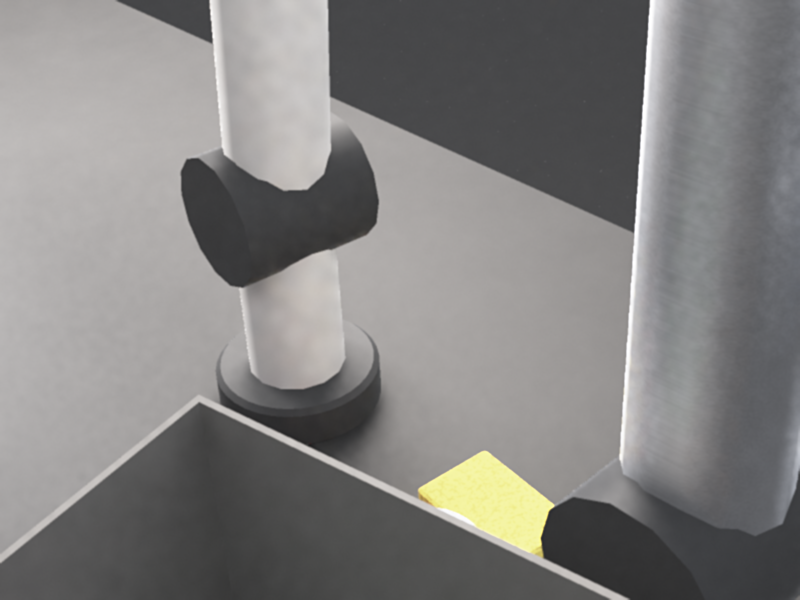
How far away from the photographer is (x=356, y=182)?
889 millimetres

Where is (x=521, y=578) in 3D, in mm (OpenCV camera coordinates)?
(54, 123, 589)

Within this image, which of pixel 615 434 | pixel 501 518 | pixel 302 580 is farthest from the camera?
pixel 615 434

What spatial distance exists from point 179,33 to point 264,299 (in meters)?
0.717

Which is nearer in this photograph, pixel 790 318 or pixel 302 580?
pixel 790 318

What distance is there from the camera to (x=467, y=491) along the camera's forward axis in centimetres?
87.5

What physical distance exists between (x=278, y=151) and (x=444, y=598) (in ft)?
1.089

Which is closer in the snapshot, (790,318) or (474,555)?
(790,318)

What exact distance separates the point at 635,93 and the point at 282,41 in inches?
88.85

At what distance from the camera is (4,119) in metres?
1.396

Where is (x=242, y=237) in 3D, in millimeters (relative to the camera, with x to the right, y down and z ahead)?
(-102, -40, 859)

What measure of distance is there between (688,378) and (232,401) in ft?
1.526

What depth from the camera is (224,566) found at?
743mm

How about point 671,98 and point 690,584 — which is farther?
point 690,584

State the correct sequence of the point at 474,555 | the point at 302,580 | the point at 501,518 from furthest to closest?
the point at 501,518 → the point at 302,580 → the point at 474,555

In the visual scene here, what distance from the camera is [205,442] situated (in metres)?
0.690

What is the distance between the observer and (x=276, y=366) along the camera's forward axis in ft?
3.139

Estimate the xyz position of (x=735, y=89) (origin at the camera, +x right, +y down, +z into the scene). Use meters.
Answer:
(0.123, -0.077, 0.490)

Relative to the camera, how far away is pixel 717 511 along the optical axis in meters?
0.611

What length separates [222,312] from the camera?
43.53 inches

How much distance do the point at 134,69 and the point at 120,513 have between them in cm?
91.7

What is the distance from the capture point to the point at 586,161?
2724mm

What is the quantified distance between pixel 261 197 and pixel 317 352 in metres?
0.145
